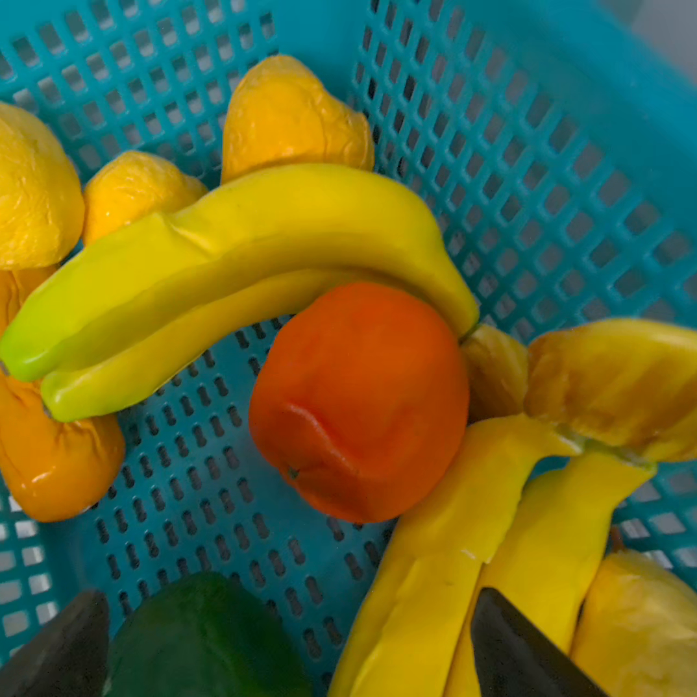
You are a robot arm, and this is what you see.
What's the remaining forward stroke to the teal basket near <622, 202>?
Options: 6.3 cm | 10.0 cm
6.3 cm
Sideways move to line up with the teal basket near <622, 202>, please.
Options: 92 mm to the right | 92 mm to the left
92 mm to the right
